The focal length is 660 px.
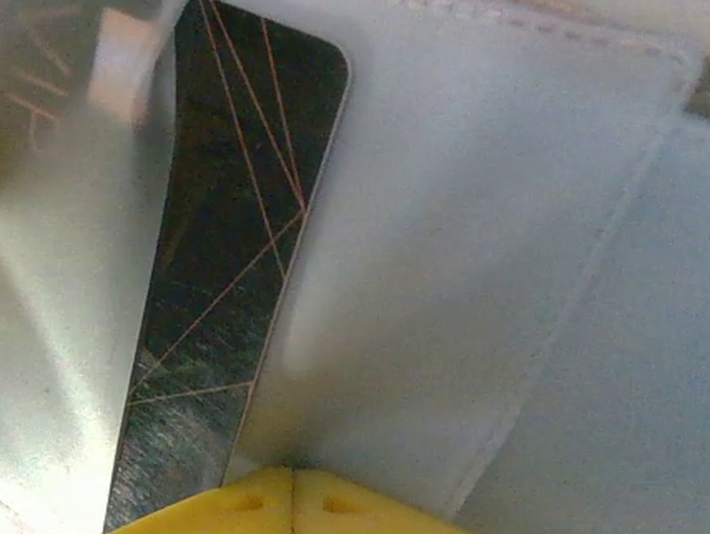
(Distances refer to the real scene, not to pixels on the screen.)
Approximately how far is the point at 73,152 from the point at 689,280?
76 millimetres

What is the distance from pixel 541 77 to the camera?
6.7 cm

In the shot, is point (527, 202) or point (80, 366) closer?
point (527, 202)

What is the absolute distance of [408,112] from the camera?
70 millimetres

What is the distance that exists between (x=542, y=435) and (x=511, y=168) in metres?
0.03

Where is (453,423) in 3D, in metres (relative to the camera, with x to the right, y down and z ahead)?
(0.012, 0.019, 0.081)

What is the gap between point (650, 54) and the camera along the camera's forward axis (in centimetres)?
6.4

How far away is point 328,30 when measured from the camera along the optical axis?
7.0 centimetres

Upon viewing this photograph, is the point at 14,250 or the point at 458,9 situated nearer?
the point at 458,9

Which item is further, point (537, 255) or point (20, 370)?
point (20, 370)

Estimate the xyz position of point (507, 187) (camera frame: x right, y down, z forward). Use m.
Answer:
(0.016, -0.008, 0.070)

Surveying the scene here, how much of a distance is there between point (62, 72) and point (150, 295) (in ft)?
0.10

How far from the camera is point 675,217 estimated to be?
2.67 inches

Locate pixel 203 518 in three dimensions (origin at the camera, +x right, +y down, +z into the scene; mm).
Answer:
(-17, 29, 74)

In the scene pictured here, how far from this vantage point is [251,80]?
0.07 meters

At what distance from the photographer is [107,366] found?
0.10 metres

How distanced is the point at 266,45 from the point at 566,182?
0.116 ft

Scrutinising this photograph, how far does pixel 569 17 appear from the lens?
65 millimetres

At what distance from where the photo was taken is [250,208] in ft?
0.26

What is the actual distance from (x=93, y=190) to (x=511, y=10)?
0.06 m
